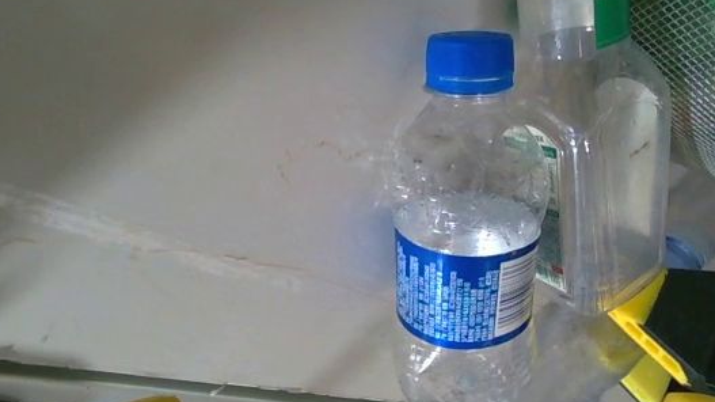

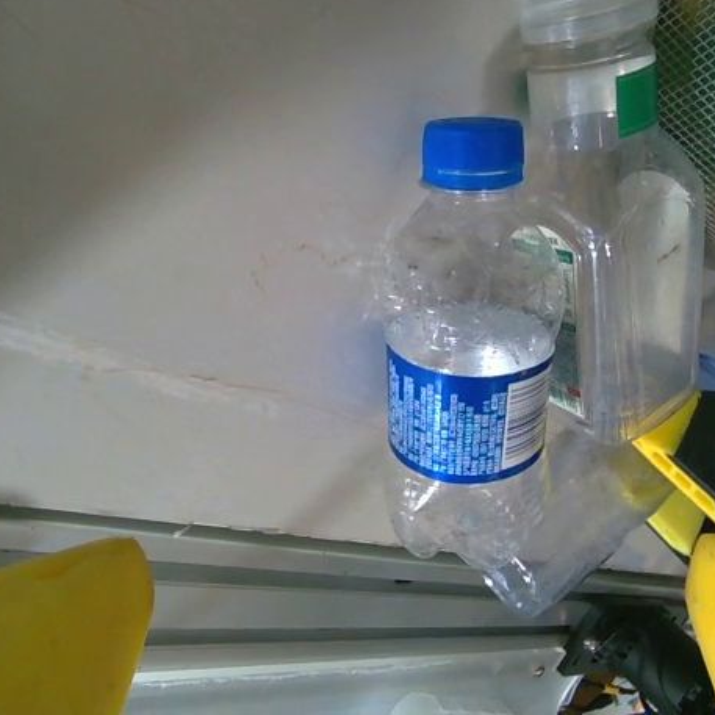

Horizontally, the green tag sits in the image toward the right.
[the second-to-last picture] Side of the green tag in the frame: right.
